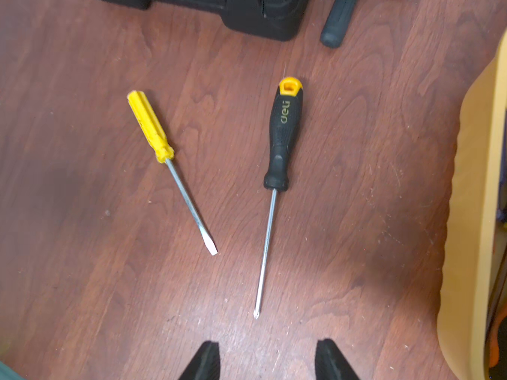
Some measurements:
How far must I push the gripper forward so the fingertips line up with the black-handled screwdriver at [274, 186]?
The black-handled screwdriver at [274, 186] lies ahead of the gripper tips, along the gripper axis, by 13.4 cm.
